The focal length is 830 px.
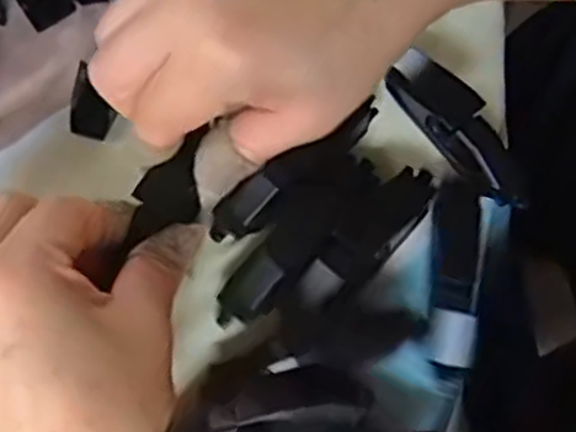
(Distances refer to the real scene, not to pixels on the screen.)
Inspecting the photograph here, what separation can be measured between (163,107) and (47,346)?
0.085 m

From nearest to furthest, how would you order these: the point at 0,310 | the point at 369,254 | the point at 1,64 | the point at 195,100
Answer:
1. the point at 0,310
2. the point at 195,100
3. the point at 369,254
4. the point at 1,64

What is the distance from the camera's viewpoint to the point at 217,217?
1.034 feet

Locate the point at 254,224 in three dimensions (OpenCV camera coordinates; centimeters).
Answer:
(-1.3, 0.3, 31.1)

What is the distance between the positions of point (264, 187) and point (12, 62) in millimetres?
120

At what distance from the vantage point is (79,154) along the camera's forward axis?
32.9cm

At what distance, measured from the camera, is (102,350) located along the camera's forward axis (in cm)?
24.8

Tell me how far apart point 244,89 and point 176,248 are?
0.222 feet

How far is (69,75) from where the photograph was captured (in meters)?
0.338

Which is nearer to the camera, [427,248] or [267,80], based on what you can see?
[267,80]

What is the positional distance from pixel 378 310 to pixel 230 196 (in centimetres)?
7.0

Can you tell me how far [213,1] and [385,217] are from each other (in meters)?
0.102

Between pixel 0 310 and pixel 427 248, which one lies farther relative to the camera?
pixel 427 248

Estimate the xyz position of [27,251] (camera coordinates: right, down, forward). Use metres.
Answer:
(-0.078, 0.011, 0.253)

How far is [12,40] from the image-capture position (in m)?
0.348

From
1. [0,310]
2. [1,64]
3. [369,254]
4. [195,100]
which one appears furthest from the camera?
[1,64]

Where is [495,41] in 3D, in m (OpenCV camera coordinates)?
(0.087, -0.074, 0.344)

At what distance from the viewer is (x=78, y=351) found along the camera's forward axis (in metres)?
0.242

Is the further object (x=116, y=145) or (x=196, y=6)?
(x=116, y=145)

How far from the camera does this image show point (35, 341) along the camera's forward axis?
0.788 feet

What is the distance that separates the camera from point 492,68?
34.7 cm

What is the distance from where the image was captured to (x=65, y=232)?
0.266 metres

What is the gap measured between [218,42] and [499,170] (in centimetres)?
12.0
